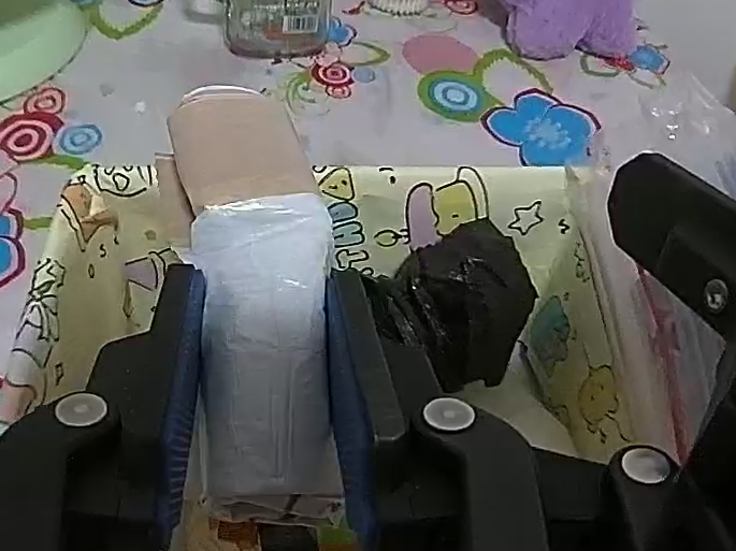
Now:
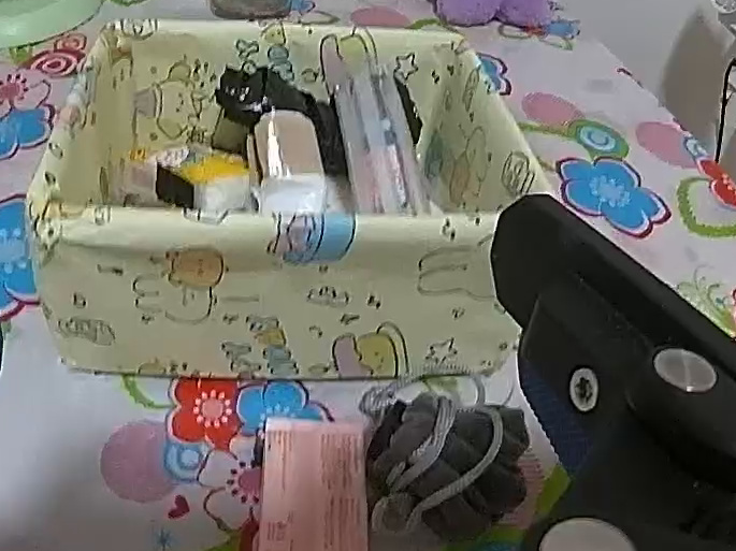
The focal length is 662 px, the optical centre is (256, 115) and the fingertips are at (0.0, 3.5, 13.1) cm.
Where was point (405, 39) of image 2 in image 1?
[526, 180]
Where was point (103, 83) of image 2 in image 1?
[75, 273]
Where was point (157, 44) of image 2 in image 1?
[152, 206]
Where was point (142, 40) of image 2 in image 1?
[129, 198]
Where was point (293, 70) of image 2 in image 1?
[363, 232]
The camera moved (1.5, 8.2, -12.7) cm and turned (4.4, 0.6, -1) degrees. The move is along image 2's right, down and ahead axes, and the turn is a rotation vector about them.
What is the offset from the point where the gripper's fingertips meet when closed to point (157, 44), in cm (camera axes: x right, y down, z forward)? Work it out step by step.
In image 1: (152, 206)
Lens distortion: small
Corrected for the turn = (152, 206) rotated by (-4.4, -0.6, 1) degrees = (141, 257)
Disparity in y = 257 - 44 = 213 px
Pixels from centre = 257 - 115 = 142 px
Depth = (focal length * move down - pixels from centre * move ahead) / disparity = (662 * 8.2 - 142 * (-12.7)) / 213 = (5428.4 - (-1803.4)) / 213 = 7231.8 / 213 = 34.0 cm
Right of the camera = (x - centre x) * depth / focal length = (157 - 256) * 34.0 / 662 = -5.1 cm
Down from the camera = (y - centre y) * depth / focal length = (44 - 115) * 34.0 / 662 = -3.6 cm
Offset = (right, down, depth) - fingertips = (-5.1, -3.6, 34.0) - (0.0, 3.5, 13.1) = (-5.1, -7.1, 20.9) cm
Would the fingertips close on that exact spot? no
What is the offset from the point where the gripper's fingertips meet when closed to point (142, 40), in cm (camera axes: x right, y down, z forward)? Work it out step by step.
In image 1: (129, 198)
Lens distortion: small
Corrected for the turn = (129, 198) rotated by (-4.4, -0.6, 1) degrees = (118, 248)
Disparity in y = 248 - 40 = 208 px
Pixels from centre = 248 - 115 = 133 px
Depth = (focal length * move down - pixels from centre * move ahead) / disparity = (662 * 8.2 - 133 * (-12.7)) / 208 = (5428.4 - (-1689.1)) / 208 = 7117.5 / 208 = 34.2 cm
Right of the camera ≈ -6.0 cm
Down from the camera ≈ -4.0 cm
Offset = (right, down, depth) - fingertips = (-6.0, -4.0, 34.2) - (0.0, 3.5, 13.1) = (-6.0, -7.5, 21.1) cm
Would the fingertips close on that exact spot? no
